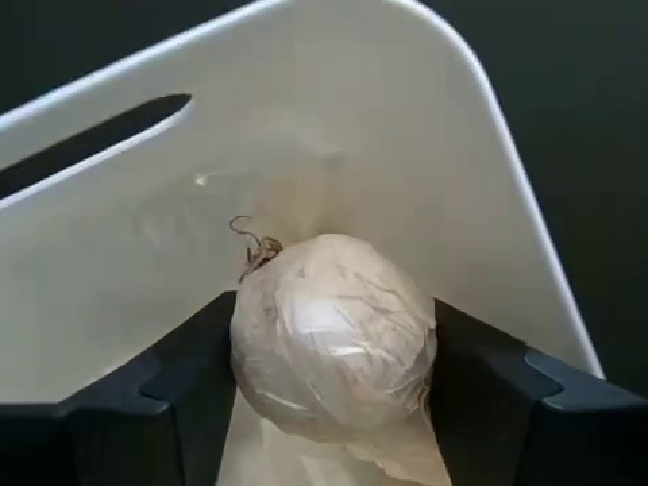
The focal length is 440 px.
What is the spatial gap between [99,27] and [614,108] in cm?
20.0

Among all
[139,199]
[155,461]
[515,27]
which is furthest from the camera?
[515,27]

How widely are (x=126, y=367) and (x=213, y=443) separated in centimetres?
2.4

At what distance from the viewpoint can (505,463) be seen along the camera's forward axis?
0.07 m

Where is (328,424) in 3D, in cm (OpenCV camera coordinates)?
(0.1, 3.3, 8.1)

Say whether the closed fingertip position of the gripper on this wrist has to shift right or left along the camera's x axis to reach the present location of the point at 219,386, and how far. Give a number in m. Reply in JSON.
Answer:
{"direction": "left", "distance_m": 0.022}

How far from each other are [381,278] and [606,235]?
5.65 inches

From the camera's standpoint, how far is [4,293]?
13.2 centimetres

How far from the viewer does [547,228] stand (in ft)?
0.61

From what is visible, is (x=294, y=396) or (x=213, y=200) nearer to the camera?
(x=294, y=396)

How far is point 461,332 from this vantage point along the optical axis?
0.08m

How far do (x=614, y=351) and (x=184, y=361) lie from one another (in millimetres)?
196

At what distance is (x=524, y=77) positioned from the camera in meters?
0.18

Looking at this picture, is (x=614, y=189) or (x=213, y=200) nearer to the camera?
(x=213, y=200)

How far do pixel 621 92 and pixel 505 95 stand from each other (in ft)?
0.16

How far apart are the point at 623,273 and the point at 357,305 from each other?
0.527 feet

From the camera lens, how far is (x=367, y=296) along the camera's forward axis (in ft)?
0.29

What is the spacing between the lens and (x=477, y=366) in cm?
7.5

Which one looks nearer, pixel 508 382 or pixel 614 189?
pixel 508 382

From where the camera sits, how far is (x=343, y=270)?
91 mm

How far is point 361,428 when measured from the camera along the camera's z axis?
8.1 cm

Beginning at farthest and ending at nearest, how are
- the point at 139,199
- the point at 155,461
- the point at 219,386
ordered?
the point at 139,199
the point at 219,386
the point at 155,461

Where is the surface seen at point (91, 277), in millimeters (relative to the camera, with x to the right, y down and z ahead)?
(-77, 11, 140)

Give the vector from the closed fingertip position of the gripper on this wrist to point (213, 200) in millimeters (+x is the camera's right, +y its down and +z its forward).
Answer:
(-40, -33, 37)

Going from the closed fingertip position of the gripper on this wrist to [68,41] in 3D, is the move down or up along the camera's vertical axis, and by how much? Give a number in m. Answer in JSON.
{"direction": "up", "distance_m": 0.089}

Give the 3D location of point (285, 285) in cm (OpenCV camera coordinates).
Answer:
(-0.8, 0.8, 8.7)

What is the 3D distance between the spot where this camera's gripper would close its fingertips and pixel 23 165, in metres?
0.12
